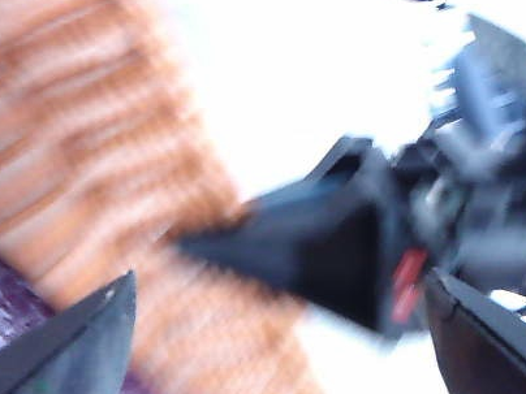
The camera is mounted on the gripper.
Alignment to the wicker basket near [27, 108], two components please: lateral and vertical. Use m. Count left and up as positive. 0.089, 0.020
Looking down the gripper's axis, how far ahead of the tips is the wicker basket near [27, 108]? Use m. 0.088
